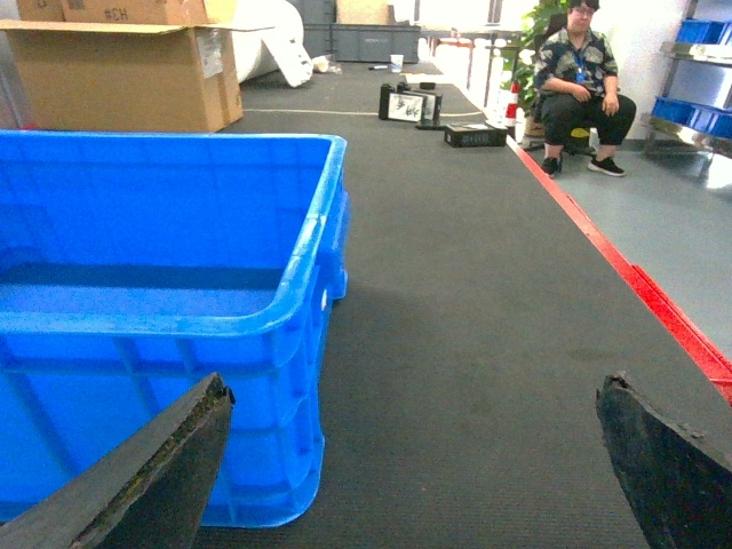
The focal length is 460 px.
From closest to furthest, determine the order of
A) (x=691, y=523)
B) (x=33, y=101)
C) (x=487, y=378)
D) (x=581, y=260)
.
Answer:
1. (x=691, y=523)
2. (x=487, y=378)
3. (x=581, y=260)
4. (x=33, y=101)

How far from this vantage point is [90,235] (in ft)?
1.730

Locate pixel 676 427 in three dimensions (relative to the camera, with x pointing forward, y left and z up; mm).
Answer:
(79, -53, -25)

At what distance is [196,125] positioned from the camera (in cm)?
113.9

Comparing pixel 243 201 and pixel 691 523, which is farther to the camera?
pixel 243 201

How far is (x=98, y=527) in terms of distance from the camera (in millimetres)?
62

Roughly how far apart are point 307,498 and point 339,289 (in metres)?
0.237

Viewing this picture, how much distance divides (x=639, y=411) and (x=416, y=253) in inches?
21.53

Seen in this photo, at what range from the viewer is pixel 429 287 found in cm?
54.9

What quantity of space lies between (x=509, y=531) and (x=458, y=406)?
10.6 cm

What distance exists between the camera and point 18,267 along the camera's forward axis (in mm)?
542

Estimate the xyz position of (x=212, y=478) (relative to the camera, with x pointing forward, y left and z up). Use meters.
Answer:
(0.094, 0.033, -0.040)

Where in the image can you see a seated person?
(578, 86)

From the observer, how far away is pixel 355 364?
0.425m

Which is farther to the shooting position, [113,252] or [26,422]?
[113,252]

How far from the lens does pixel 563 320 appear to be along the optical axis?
0.494m

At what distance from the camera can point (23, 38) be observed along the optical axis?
1.058 metres

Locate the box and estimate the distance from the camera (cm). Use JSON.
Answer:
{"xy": [161, 379], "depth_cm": 22.4}

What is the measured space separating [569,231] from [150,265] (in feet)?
1.954
